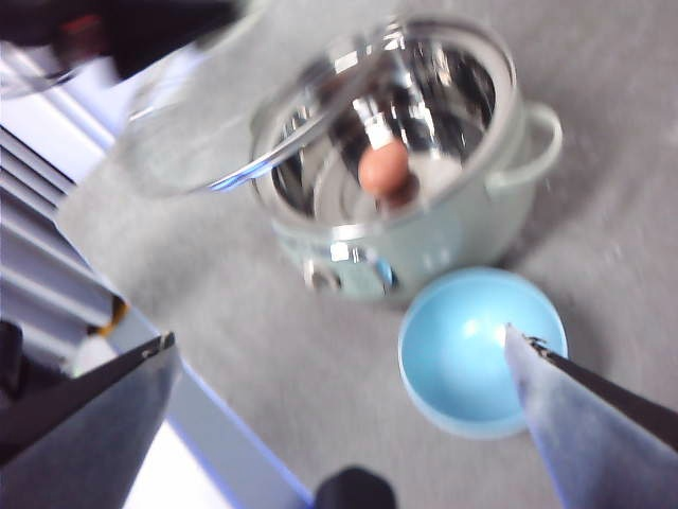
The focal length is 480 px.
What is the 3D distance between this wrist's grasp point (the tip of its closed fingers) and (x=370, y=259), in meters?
0.231

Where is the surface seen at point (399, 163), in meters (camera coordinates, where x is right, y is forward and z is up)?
(0.049, 0.443, 0.083)

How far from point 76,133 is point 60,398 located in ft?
4.895

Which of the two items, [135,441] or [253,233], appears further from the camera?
[253,233]

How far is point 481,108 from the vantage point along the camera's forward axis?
0.431 meters

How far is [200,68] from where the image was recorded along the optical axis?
2.797ft

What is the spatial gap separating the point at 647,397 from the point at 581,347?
2.15 inches

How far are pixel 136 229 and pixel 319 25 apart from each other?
427 mm

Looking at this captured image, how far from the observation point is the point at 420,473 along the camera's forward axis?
374 mm

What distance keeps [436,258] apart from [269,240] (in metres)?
0.258

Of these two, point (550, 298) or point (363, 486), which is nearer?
point (363, 486)

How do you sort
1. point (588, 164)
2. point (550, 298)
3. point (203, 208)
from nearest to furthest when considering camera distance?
point (550, 298) → point (588, 164) → point (203, 208)

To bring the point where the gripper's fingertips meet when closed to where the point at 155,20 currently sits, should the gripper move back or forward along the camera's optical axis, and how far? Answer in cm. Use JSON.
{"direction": "forward", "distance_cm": 15.6}

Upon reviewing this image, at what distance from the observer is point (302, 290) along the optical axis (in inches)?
20.18

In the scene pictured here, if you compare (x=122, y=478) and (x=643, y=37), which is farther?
(x=643, y=37)

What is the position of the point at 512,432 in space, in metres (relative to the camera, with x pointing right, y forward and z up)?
(0.124, 0.363, -0.136)

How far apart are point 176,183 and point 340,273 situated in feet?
1.371

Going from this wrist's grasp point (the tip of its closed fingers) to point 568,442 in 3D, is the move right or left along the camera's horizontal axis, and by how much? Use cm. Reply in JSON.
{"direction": "right", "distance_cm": 4.9}

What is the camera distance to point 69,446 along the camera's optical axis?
0.278ft

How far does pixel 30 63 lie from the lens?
0.267 meters

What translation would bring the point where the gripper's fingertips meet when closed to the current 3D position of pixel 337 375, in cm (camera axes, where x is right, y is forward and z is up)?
(-0.9, 31.1, -8.9)

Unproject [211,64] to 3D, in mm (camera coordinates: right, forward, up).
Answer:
(-240, 845, 333)

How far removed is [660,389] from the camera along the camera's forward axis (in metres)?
0.340

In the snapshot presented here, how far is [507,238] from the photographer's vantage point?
40.2 centimetres

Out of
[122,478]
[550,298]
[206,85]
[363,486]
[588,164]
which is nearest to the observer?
[122,478]

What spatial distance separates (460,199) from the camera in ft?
1.109

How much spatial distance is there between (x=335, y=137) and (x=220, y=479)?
0.344 meters
